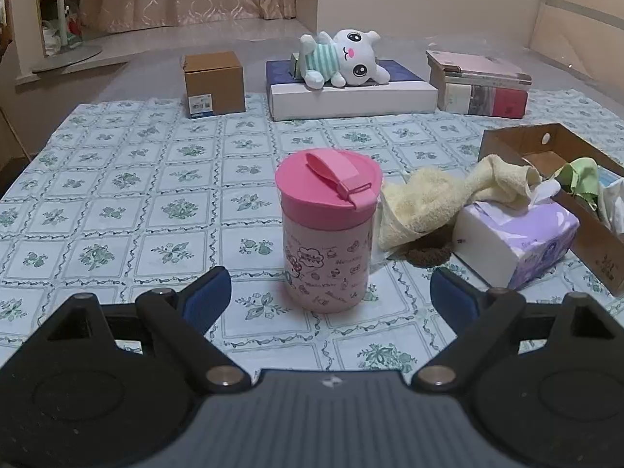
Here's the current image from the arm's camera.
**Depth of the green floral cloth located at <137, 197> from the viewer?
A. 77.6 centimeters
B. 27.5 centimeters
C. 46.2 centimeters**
C. 46.2 centimeters

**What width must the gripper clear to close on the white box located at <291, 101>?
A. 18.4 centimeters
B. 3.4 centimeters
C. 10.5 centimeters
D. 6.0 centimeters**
D. 6.0 centimeters

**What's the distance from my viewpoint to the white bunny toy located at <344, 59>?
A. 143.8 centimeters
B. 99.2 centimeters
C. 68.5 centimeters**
C. 68.5 centimeters

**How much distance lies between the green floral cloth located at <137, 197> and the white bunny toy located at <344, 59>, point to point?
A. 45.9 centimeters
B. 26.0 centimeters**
A. 45.9 centimeters

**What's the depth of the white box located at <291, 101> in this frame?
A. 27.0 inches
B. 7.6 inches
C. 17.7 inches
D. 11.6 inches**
A. 27.0 inches

